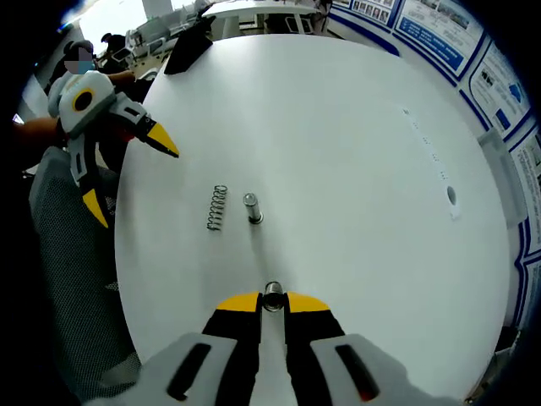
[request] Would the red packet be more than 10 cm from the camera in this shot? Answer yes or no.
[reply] I can't tell, because I don't see any red packet.
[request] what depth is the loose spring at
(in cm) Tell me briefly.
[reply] Estimated at 20.2 cm.
